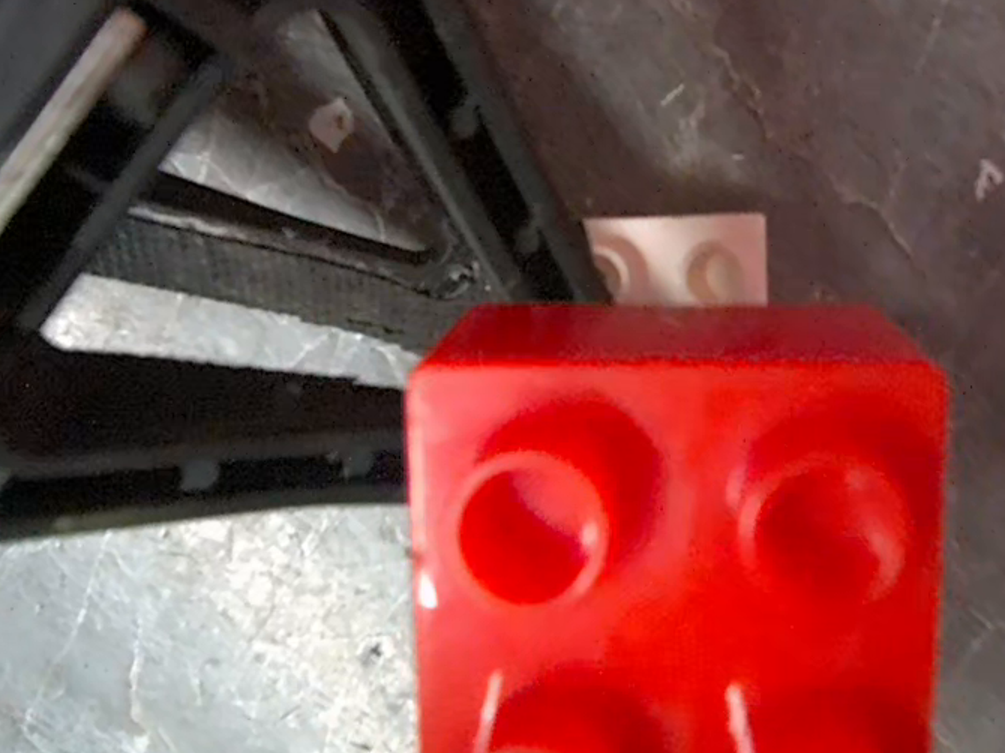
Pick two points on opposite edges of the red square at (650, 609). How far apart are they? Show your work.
Real span ≈ 3.1 cm
Opposite edges: (417, 609), (938, 609)
Span in pixels = 938 - 417 = 521 px
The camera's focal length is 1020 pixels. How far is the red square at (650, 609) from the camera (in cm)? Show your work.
Depth = focal length × real span / span in pixels = 1020 × 3.1 / 521 = 6.1 cm
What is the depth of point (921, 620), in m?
0.061
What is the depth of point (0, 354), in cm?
7.7
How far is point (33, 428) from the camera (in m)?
0.077
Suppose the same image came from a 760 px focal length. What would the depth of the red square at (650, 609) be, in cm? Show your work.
Depth = focal length × real span / span in pixels = 760 × 3.1 / 521 = 4.5 cm
